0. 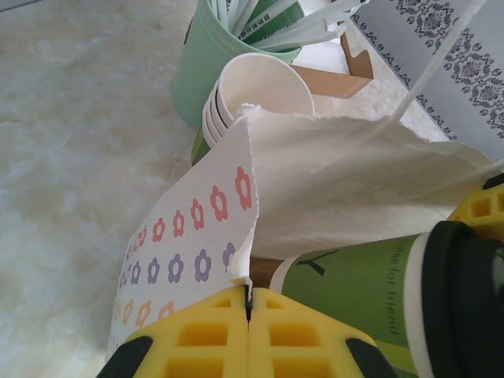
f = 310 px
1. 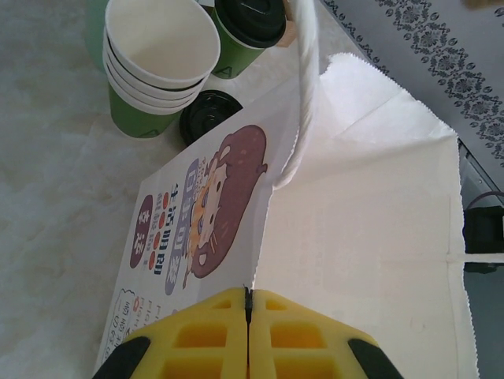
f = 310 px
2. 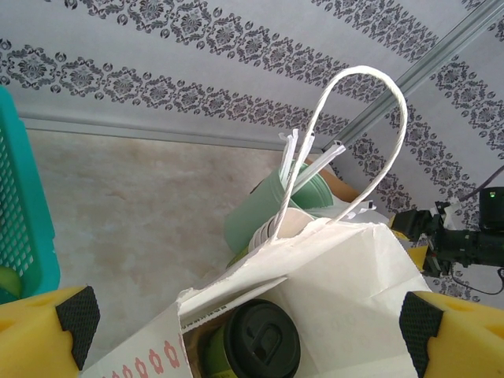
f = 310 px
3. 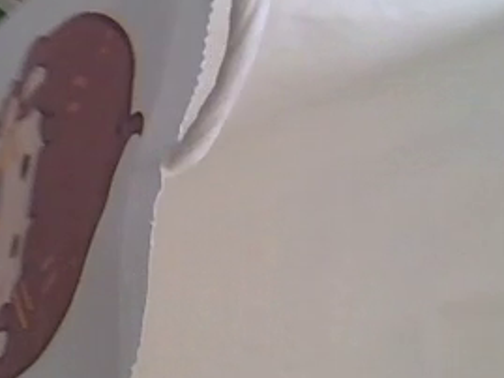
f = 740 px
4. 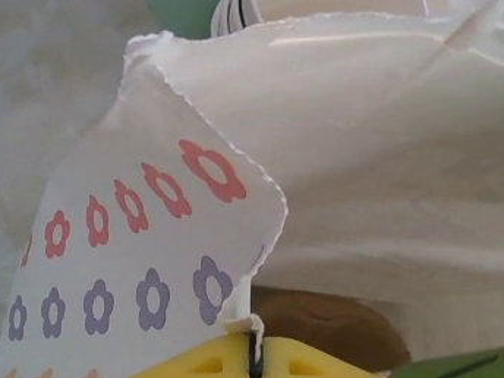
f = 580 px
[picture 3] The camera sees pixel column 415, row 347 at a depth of 0.22 metres.
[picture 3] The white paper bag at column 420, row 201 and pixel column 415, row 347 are 0.04 metres apart.
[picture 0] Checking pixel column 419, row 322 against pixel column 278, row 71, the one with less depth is pixel column 419, row 322.
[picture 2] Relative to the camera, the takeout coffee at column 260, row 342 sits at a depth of 0.31 metres.
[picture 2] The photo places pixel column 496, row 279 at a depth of 0.65 metres.
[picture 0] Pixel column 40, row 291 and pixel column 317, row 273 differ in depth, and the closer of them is pixel column 317, row 273.
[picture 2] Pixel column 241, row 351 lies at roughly 0.30 metres from the camera.
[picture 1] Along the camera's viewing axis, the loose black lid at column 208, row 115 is 0.39 metres out.
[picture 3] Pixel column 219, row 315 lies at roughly 0.21 metres from the camera.
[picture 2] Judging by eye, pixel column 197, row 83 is 0.54 metres from the camera.
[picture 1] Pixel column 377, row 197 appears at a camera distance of 0.20 metres.
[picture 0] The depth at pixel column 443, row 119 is 0.68 metres.
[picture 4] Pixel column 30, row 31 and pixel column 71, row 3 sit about 0.03 metres from each other.
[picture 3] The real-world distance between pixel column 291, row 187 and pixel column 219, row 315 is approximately 0.04 metres.
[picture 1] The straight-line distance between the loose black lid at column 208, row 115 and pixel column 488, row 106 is 0.59 metres.
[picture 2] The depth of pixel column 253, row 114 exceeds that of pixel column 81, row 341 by 0.59 metres.
